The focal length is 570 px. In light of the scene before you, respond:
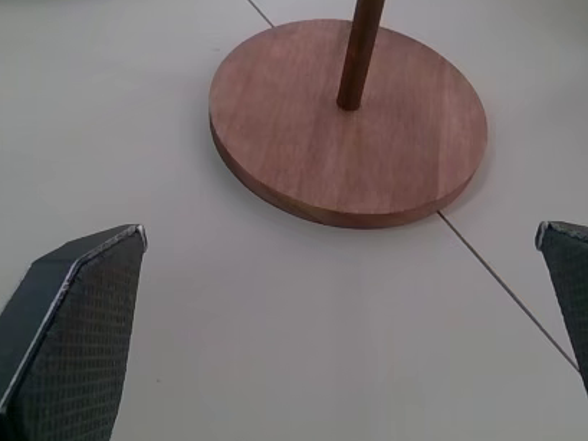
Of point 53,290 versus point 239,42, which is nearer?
point 53,290

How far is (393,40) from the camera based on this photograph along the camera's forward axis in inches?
12.11

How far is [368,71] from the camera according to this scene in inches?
11.41

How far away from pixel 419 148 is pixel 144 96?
0.140m

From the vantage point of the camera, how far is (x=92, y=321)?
7.5 centimetres

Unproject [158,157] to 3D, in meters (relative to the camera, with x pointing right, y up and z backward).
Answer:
(-0.064, 0.030, -0.264)

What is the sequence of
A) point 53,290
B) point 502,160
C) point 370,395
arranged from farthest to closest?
point 502,160 > point 370,395 > point 53,290

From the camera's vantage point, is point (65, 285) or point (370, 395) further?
point (370, 395)

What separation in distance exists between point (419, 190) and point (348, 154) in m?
0.035

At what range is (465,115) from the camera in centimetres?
28.0

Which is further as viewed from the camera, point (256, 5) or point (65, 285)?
point (256, 5)

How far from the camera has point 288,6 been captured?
1.156 feet

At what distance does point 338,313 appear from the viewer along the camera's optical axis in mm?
223

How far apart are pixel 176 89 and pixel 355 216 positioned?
4.85 inches

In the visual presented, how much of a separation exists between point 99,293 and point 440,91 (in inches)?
9.64

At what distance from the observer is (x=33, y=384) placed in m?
0.059

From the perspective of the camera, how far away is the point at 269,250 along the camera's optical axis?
0.786ft

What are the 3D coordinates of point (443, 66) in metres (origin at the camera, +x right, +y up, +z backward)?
(0.078, 0.080, -0.300)

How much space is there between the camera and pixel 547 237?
10.1 centimetres

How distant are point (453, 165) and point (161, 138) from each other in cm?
13.7

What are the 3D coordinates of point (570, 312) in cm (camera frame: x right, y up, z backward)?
(4.5, -1.5, -9.5)

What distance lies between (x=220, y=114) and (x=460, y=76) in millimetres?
127

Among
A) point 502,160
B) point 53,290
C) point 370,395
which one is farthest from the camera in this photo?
point 502,160
